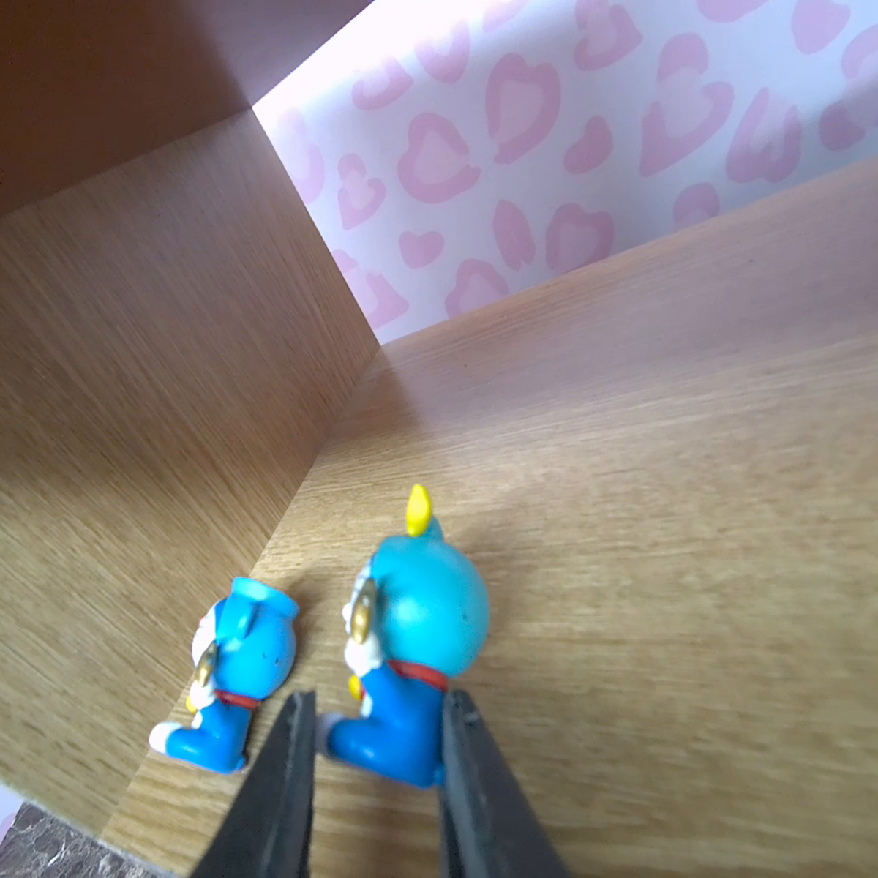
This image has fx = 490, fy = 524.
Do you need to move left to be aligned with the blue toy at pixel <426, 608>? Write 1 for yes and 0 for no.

0

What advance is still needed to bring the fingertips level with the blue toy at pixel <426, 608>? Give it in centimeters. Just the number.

1.5

